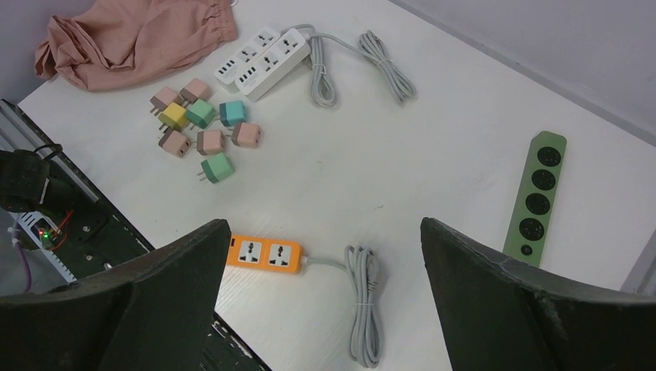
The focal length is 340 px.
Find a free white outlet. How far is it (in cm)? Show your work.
Position in the image: (278, 59)
Endpoints: (241, 91), (303, 38)
Apparent size = sqrt((303 - 241)**2 + (91 - 38)**2) = 82 px
Actual size ~ 15.6 cm
Depth = focal length * actual size / apparent size = 340 * 15.6 / 82 = 64.7 cm
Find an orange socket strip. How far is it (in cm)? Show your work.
Position in the image: (265, 254)
Endpoints: (263, 269), (267, 238)
Apparent size = sqrt((267 - 263)**2 + (269 - 238)**2) = 31 px
Actual size ~ 4.9 cm
Depth = focal length * actual size / apparent size = 340 * 4.9 / 31 = 53.7 cm
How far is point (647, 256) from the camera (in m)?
0.530
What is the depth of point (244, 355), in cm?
51.4
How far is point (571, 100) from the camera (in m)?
0.626
